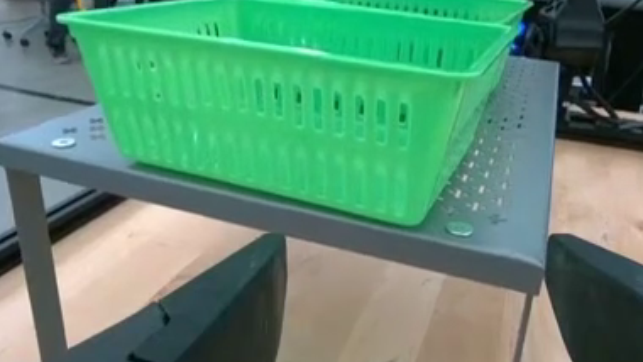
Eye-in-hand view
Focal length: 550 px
If you measured straight from the point at (36, 92) to the point at (422, 115) with a ruler, what would you get? -> 3859 mm.
is the point at (298, 195) further away than 500 mm from cam -> No.
camera to the point at (158, 317) distance pls -> 72 mm.
